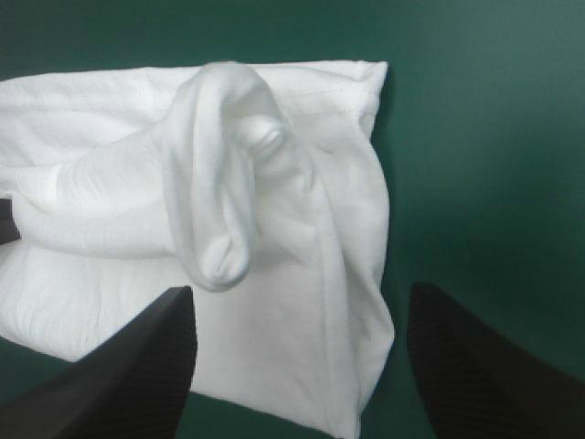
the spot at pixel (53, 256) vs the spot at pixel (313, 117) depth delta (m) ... 0.079
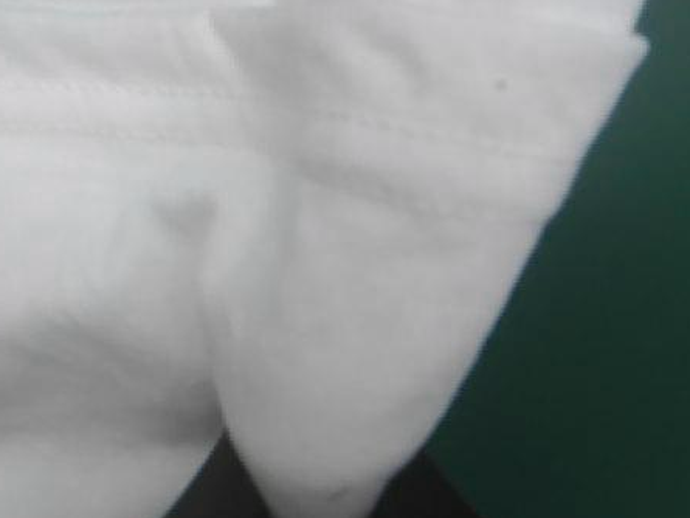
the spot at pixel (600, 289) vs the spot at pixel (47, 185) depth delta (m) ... 0.048
